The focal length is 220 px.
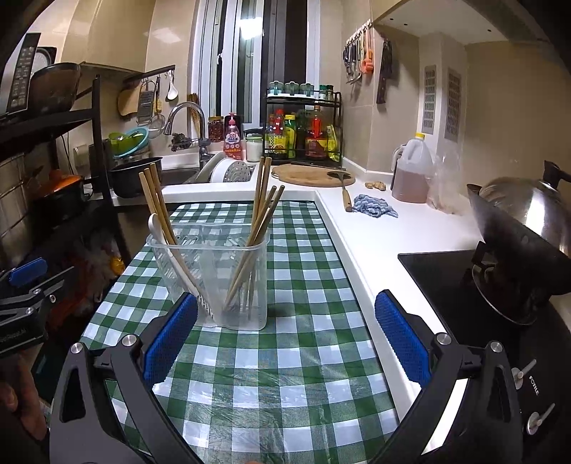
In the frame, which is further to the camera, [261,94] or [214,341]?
[261,94]

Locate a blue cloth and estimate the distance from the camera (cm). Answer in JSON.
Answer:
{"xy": [375, 207], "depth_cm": 55.1}

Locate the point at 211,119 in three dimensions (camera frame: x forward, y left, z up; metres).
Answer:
(1.090, 0.425, 0.661)

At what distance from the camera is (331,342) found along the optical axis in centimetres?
28.4

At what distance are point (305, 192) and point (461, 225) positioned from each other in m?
0.543

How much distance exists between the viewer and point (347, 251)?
0.400 m

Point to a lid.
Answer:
(528, 201)

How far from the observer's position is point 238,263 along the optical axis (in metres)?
0.246

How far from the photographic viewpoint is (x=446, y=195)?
1.967 ft

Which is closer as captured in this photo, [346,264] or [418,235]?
[346,264]

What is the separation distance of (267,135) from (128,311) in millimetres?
986

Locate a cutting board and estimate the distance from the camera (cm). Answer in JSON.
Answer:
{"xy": [311, 175], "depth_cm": 83.1}

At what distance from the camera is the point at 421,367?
5.9 cm

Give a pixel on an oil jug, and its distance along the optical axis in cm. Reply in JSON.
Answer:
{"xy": [412, 171], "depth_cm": 62.3}

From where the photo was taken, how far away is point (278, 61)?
1.007 m

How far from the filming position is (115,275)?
772 millimetres

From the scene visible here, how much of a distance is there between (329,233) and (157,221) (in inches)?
15.45

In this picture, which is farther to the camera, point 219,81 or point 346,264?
point 219,81

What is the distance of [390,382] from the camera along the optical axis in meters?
0.197

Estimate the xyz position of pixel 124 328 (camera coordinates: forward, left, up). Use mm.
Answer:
(266, 268, -157)

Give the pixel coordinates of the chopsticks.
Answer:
[262, 211]

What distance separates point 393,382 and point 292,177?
720 mm

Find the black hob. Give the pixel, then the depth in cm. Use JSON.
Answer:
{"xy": [446, 275], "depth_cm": 32.2}
